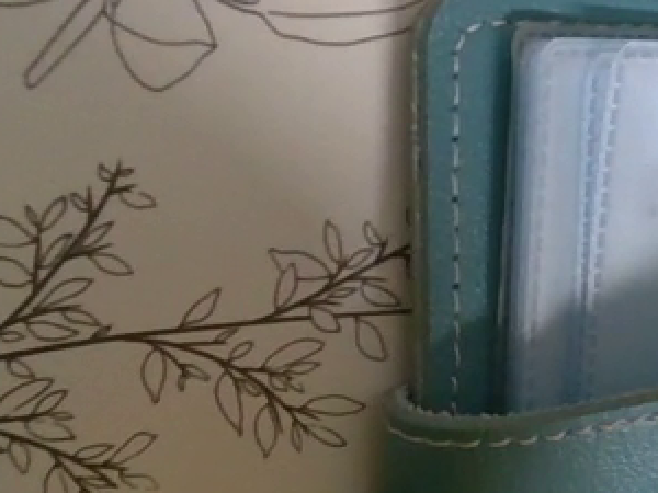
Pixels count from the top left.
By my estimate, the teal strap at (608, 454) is 3.3 inches from the camera.
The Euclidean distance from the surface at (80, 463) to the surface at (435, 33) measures 2.1 inches.
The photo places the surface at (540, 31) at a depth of 3.3 inches.
